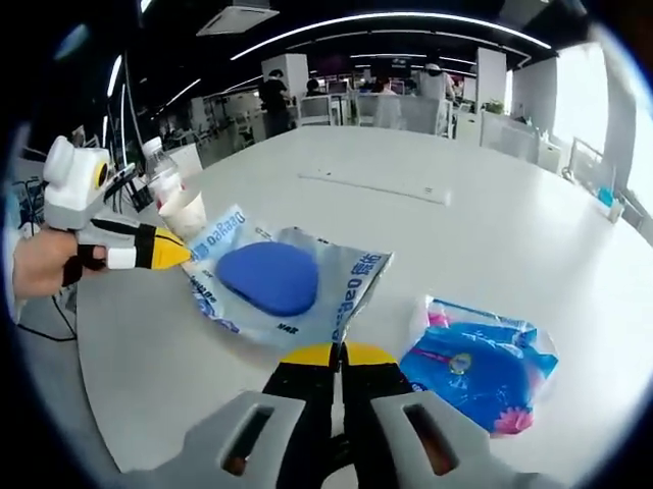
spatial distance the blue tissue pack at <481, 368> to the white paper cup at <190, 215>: 13.1 inches.
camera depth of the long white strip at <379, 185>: 14.5 inches.
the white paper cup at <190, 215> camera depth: 8.6 inches.
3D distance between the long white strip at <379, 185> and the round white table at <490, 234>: 8.2 inches.
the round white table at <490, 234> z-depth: 9.8 inches.
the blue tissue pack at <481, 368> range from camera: 4.5 inches.
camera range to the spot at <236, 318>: 6.3 inches.
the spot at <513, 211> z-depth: 11.4 inches.
